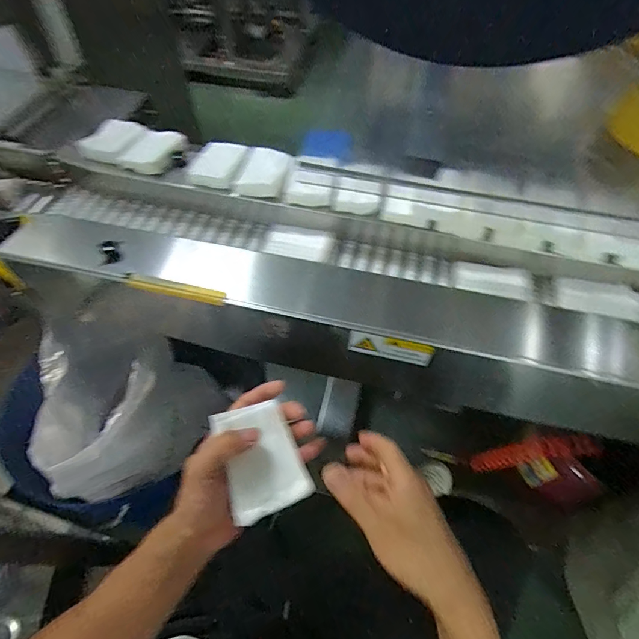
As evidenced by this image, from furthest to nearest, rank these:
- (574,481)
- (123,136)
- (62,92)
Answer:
1. (574,481)
2. (62,92)
3. (123,136)

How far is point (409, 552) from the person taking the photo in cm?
31.0

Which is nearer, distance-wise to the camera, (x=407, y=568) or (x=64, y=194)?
(x=407, y=568)

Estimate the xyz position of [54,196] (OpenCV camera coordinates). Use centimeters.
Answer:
(-50.5, -23.5, 72.0)

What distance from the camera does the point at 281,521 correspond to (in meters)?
0.576

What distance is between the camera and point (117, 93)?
2.891 ft

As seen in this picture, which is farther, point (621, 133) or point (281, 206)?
point (281, 206)

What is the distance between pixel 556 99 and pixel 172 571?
2.630 feet

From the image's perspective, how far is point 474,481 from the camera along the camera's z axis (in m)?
1.195

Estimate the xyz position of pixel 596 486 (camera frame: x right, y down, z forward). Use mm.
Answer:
(715, 431, 975)

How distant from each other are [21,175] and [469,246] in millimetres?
849

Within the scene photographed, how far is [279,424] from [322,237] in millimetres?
354

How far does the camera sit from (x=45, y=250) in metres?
0.553

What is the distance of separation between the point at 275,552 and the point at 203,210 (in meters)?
0.564

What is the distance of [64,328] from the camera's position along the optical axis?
0.837 metres

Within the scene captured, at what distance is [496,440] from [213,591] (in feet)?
3.064

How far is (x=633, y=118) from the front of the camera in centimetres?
31.7

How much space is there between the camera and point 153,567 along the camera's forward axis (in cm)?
35.9

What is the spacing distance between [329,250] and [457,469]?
92.9 cm

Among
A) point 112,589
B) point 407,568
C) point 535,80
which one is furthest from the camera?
point 535,80

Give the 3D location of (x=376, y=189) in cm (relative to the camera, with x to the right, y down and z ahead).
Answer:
(8.6, -19.5, 56.7)

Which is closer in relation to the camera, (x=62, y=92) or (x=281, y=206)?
(x=281, y=206)

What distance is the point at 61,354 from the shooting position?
2.530ft
